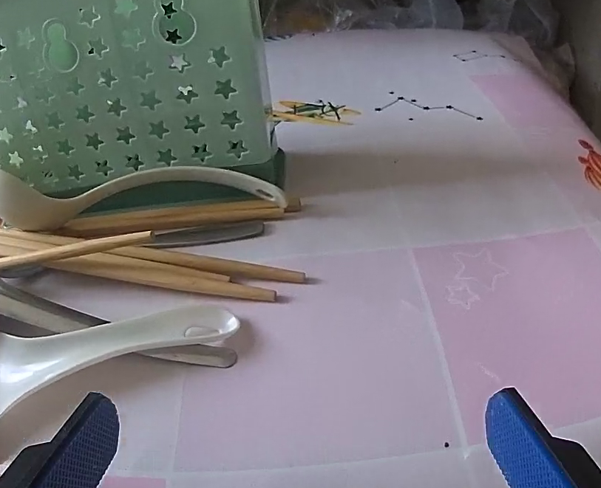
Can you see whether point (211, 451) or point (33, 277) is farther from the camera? Point (33, 277).
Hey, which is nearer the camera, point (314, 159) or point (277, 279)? Point (277, 279).
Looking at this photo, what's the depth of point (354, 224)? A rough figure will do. Roughly 218 millimeters.
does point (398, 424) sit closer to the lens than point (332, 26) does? Yes.
